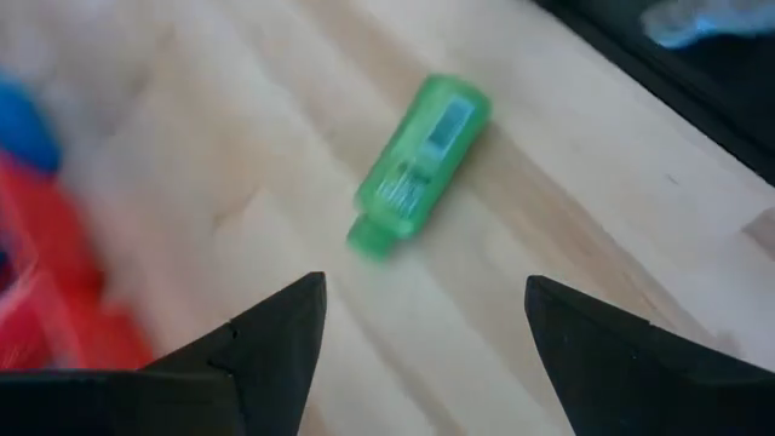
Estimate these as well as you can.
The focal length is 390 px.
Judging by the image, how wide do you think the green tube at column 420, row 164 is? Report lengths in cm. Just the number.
3.8
